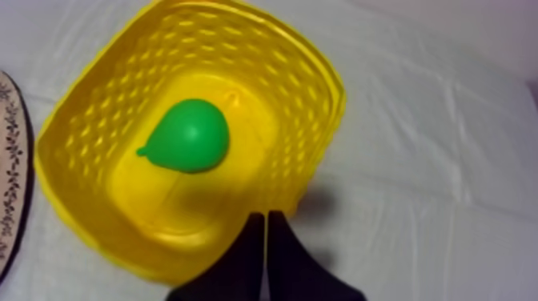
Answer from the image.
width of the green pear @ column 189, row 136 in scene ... 0.066 m.
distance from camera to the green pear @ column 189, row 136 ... 0.256 m.
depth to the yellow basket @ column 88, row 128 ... 0.215 m.
